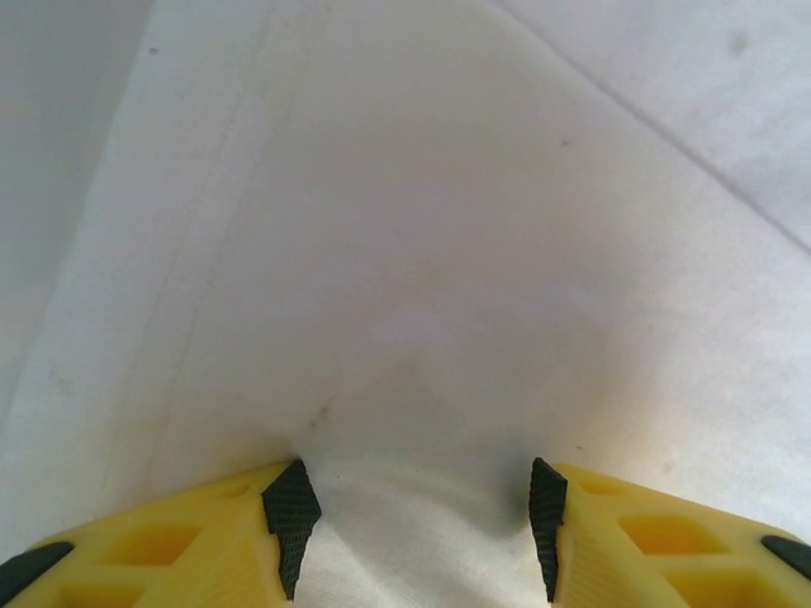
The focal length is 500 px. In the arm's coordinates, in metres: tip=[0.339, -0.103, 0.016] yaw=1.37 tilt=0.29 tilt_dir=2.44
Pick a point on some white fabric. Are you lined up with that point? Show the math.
White fabric: pixel (382, 247)
Going straight down, the gripper lands at: (414, 488)
Error right in the picture ≈ -0.005 m
Error up in the picture ≈ 0.045 m
Picture right, in the arm's axes = (cos(yaw), sin(yaw)) = (cos(1.37), sin(1.37)) = (0.199, 0.980)
Picture up, in the arm's axes = (-sin(yaw), cos(yaw)) = (-0.980, 0.199)
Move = error right × picture right + error up × picture up = -0.005 × (0.199, 0.980) + 0.045 × (-0.980, 0.199) = (-0.045, 0.004) m
Target = tip + move = (0.339, -0.103) + (-0.045, 0.004) = (0.294, -0.099) m
Length of the move = √((-0.045)² + 0.004²) = 0.045 m
Lined up (within 0.02 m)? 0.045 ≥ 0.02, so no
